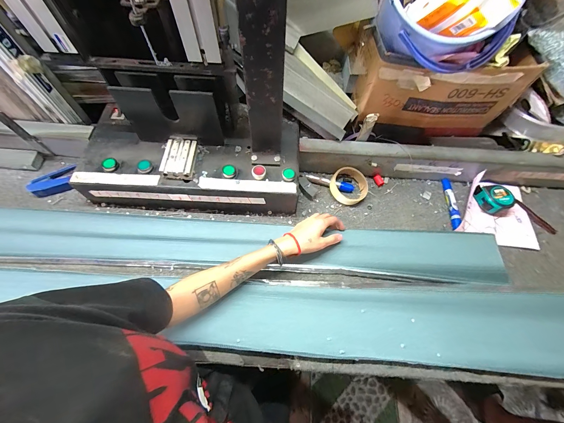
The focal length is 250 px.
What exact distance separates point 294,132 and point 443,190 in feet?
1.258

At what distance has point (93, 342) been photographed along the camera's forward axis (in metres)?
0.241

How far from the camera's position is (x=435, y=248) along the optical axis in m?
0.522

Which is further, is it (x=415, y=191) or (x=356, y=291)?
(x=415, y=191)

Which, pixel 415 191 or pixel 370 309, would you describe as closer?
pixel 370 309

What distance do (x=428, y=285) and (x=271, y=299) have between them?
30.4 cm

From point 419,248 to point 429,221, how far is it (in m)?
0.095

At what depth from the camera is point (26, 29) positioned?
374 millimetres

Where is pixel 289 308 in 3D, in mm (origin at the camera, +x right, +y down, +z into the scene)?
(13, 176, 462)

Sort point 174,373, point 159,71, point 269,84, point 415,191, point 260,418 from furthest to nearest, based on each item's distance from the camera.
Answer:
point 415,191
point 260,418
point 159,71
point 269,84
point 174,373

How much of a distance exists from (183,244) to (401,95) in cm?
54.2

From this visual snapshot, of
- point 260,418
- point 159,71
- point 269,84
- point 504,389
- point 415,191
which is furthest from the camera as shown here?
point 504,389

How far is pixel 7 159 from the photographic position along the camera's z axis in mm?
585

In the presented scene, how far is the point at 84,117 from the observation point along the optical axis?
59.3 centimetres

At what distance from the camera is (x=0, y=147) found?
0.581 metres

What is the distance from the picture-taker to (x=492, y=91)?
0.506 m

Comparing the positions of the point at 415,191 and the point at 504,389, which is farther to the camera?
the point at 504,389

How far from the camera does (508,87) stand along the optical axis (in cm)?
50.0

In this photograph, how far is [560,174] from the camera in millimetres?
572

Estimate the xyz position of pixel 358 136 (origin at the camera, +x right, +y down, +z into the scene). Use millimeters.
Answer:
(169, -166, 561)

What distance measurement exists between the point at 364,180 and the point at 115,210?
1.869 ft

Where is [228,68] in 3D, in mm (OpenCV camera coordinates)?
(-87, -235, 416)

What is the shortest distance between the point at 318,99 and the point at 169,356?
20.95 inches
